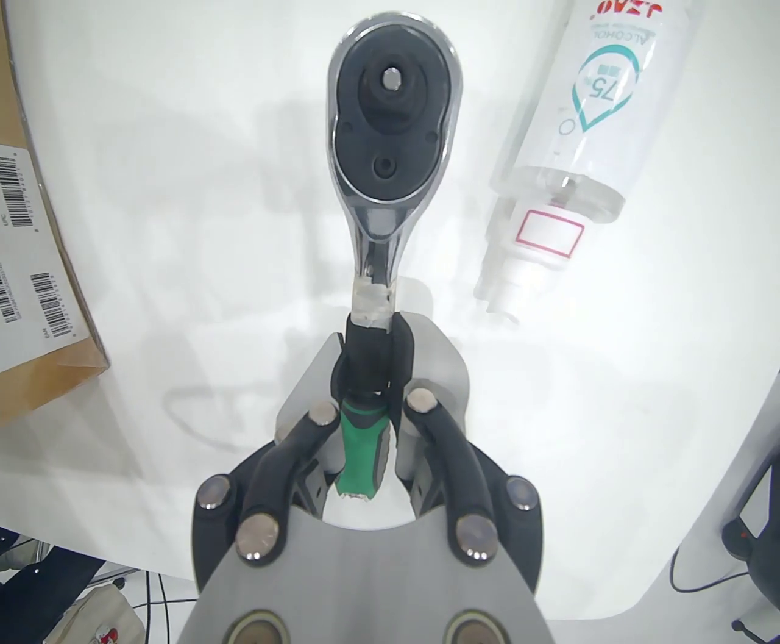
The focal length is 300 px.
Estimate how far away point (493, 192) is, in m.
0.128
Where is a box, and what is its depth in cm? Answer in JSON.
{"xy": [50, 345], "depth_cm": 15.9}
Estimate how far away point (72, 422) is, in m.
0.196
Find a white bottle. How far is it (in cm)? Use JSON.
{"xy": [575, 168], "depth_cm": 8.9}
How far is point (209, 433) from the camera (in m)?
0.187
